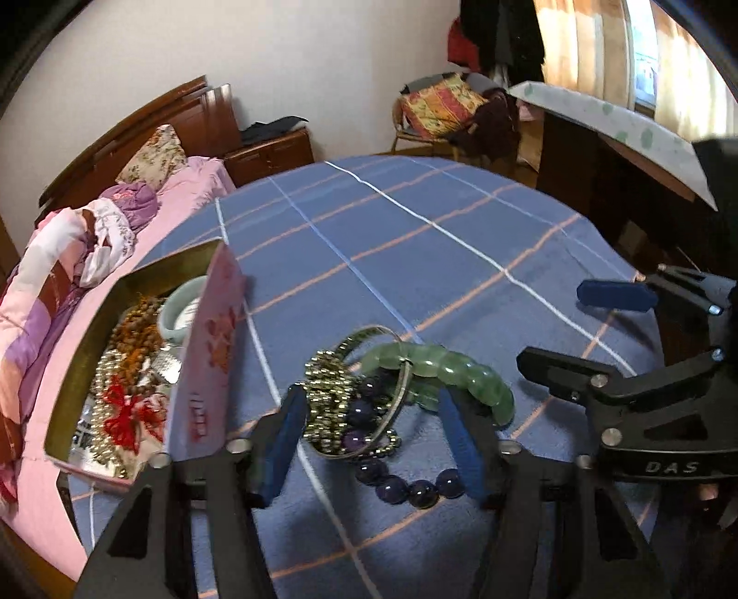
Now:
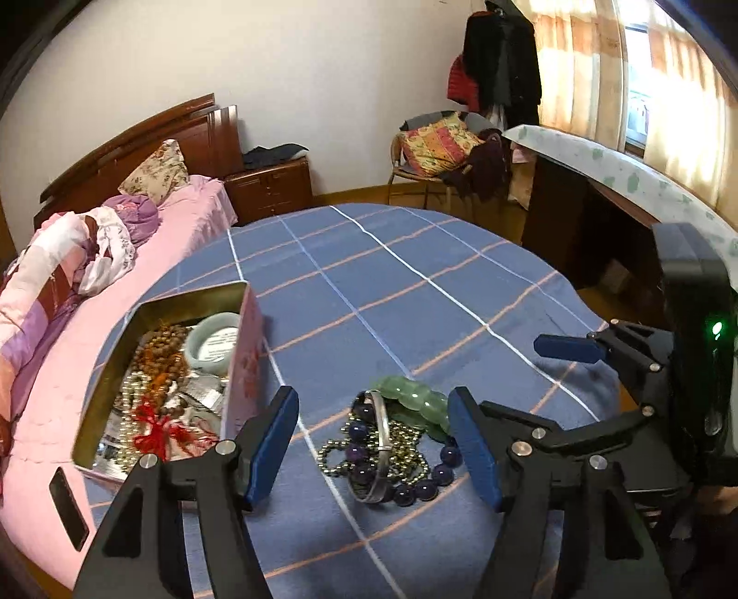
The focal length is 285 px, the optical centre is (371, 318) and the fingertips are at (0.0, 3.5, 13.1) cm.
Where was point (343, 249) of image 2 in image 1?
[336, 199]
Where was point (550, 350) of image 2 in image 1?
[596, 296]
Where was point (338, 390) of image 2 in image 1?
[319, 349]
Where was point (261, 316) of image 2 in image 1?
[241, 277]
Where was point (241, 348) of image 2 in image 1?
[207, 310]
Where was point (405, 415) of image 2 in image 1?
[419, 383]
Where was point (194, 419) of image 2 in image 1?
[164, 397]
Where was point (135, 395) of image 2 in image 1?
[107, 375]
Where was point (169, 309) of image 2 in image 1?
[145, 281]
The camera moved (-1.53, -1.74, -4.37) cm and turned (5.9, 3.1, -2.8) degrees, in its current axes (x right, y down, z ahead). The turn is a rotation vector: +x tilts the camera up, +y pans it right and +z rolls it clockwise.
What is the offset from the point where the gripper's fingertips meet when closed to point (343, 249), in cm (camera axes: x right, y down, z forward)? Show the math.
Match in image 1: (336, 199)
Lens distortion: too large to triangulate
Depth: about 36.3 cm
Right of the camera: about -3.7 cm
Down from the camera: about -9.0 cm
From the fingertips = (right, down, depth) - fingertips = (-3.7, -9.0, 36.3) - (0.0, 3.5, 13.1) = (-3.7, -12.5, 23.2) cm
Between the fingers? no
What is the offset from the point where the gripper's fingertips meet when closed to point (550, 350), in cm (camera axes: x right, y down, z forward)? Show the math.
Match in image 1: (596, 296)
Lens distortion: too large to triangulate
Depth: about 18.1 cm
Right of the camera: about 13.4 cm
Down from the camera: about 2.4 cm
From the fingertips = (right, down, depth) - fingertips = (13.4, 2.4, 18.1) - (0.0, 3.5, 13.1) = (13.4, -1.1, 5.0) cm
Between the fingers? no
